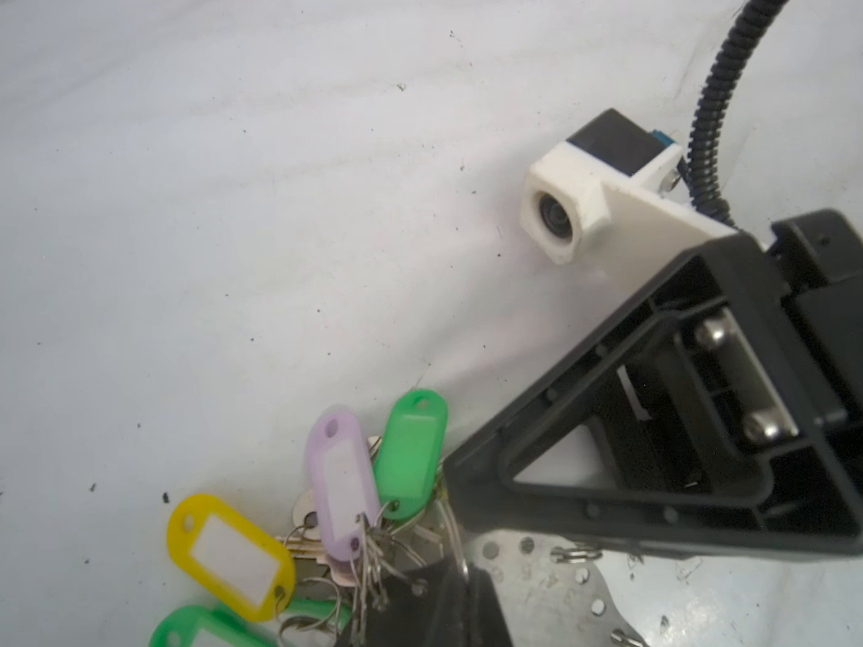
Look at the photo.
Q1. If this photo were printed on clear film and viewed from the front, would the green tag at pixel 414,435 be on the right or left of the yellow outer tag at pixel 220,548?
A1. right

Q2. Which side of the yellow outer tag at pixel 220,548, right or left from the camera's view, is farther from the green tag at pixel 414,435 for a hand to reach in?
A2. left

